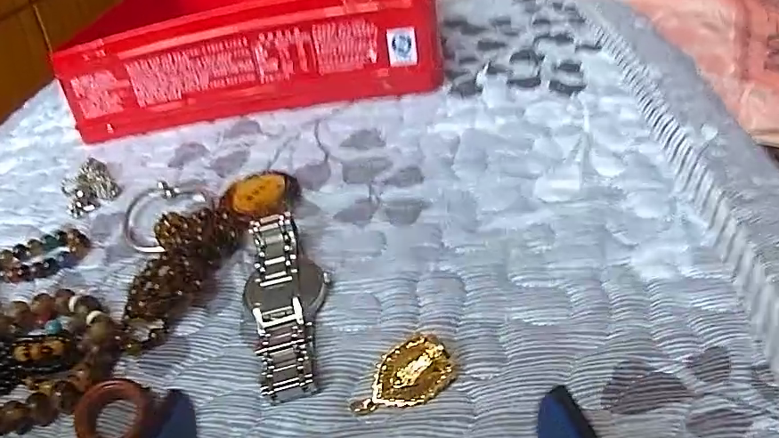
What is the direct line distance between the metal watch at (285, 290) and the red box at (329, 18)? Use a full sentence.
The vector from the metal watch at (285, 290) to the red box at (329, 18) has a length of 16.5 centimeters.

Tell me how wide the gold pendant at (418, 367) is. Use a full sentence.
From the image, the width of the gold pendant at (418, 367) is estimated at 1.8 centimeters.

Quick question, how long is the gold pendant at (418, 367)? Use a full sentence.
The true length of the gold pendant at (418, 367), not its pixel size, is 3.3 centimeters.

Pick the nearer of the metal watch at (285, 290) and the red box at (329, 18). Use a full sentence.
When the metal watch at (285, 290) and the red box at (329, 18) are compared by distance to the camera, the closer is the metal watch.

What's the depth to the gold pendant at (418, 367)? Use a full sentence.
The estimated depth of the gold pendant at (418, 367) from the camera is 15.9 centimeters.

